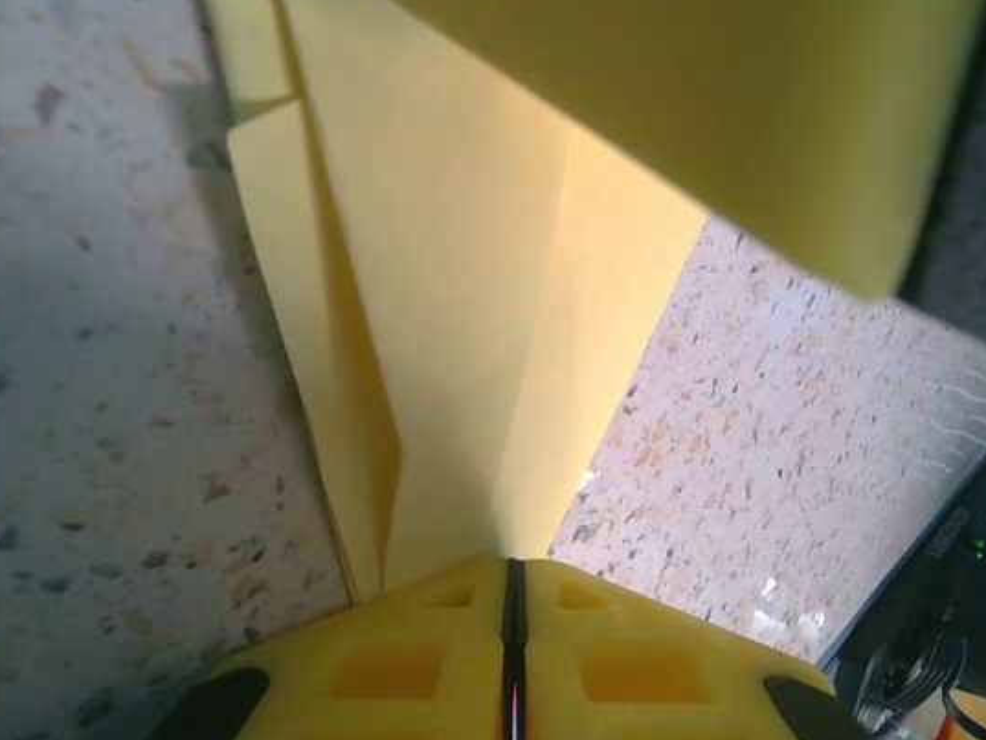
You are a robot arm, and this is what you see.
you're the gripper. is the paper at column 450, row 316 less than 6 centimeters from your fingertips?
yes
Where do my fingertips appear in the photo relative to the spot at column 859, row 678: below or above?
above
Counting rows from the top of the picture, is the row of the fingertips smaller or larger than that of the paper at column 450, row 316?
larger
